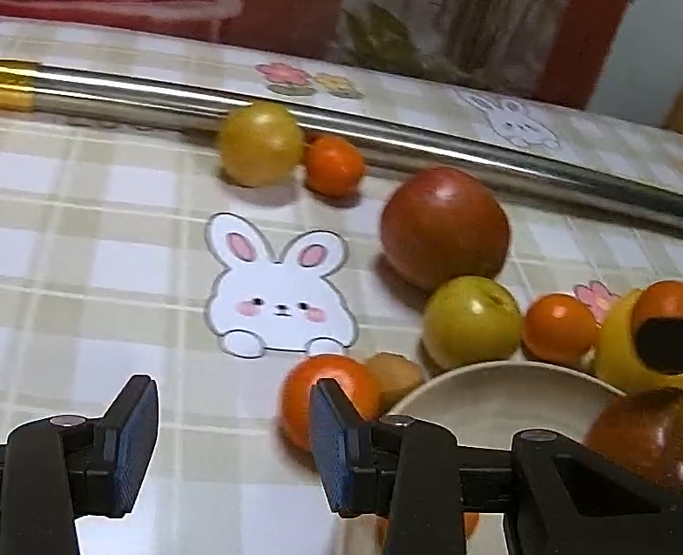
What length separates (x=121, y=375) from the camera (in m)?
0.252

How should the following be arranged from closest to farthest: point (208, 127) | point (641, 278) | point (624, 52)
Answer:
point (208, 127) → point (641, 278) → point (624, 52)

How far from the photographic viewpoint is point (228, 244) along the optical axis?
0.326 metres

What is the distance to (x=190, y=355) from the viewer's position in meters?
0.270

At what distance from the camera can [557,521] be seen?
0.242 ft

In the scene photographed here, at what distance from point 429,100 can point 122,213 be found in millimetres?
298

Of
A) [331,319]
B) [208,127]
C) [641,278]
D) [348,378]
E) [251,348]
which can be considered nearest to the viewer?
[348,378]

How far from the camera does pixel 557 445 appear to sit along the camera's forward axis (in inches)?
3.94

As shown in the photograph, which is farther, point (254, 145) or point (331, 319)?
point (254, 145)

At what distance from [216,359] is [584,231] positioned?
11.34 inches

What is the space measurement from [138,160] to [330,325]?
0.146 meters

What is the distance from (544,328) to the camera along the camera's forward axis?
1.049 ft

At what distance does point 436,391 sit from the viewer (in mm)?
262

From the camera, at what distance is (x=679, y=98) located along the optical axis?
2.320 feet

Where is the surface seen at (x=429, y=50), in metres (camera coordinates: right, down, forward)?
(0.112, -0.271, 0.755)

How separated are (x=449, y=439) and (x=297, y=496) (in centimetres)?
15.0

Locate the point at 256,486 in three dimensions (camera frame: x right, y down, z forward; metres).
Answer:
(-0.030, 0.079, 0.236)

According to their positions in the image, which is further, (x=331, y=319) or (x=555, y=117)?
(x=555, y=117)

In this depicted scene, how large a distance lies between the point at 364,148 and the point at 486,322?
162 millimetres

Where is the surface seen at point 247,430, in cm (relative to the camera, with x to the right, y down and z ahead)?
(-3.6, 6.1, 25.3)

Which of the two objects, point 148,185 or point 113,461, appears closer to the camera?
point 113,461

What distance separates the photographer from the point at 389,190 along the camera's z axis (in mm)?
403

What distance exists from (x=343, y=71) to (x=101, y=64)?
199mm
